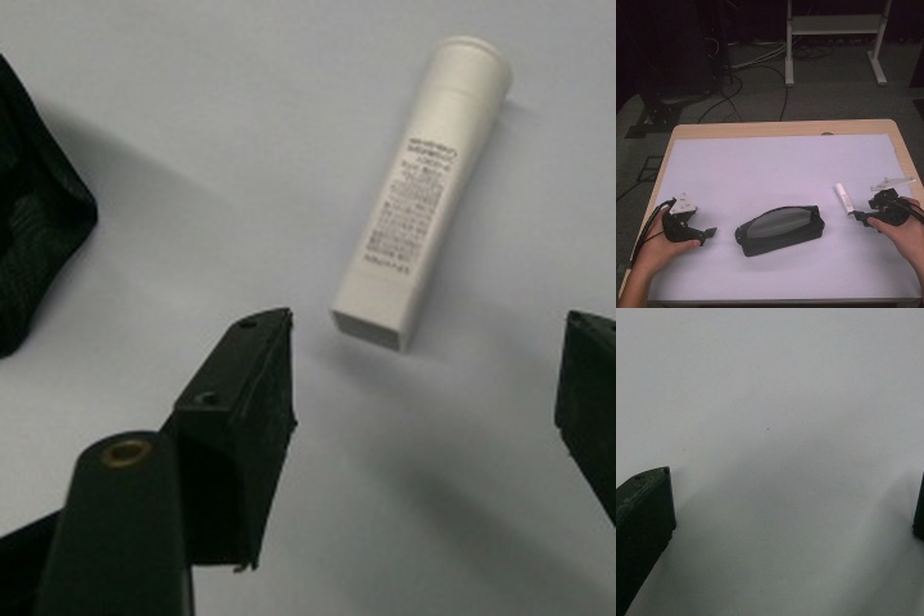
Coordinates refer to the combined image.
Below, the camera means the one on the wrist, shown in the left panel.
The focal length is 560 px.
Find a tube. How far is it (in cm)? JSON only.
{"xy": [419, 193], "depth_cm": 14.3}
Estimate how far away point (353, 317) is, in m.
0.135
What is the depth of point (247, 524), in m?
0.073
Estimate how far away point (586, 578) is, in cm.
12.9
